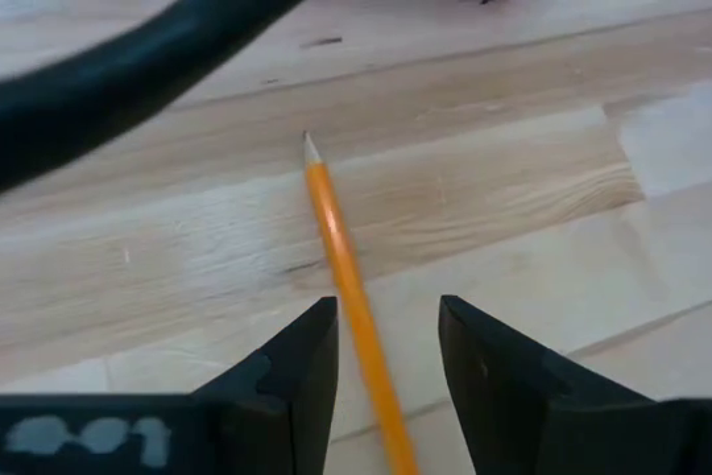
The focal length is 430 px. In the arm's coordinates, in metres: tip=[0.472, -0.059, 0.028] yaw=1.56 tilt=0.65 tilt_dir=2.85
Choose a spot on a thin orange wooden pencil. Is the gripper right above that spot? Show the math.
Thin orange wooden pencil: pixel (350, 290)
Where the gripper would land: (369, 325)
Error right in the image ≈ -0.007 m
Error up in the image ≈ 0.010 m
Image right, in the arm's axes = (cos(yaw), sin(yaw)) = (cos(1.56), sin(1.56)) = (0.011, 1.000)
Image up, in the arm's axes = (-sin(yaw), cos(yaw)) = (-1.000, 0.011)
Move = error right * image right + error up * image up = -0.007 * (0.011, 1.000) + 0.010 * (-1.000, 0.011) = (-0.010, -0.007) m
Goal = tip + move = (0.472, -0.059) + (-0.010, -0.007) = (0.462, -0.066) m
Distance to move = sqrt((-0.010)^2 + (-0.007)^2) = 0.012 m
Lined up (within 0.02 m)? 0.012 < 0.02, so yes
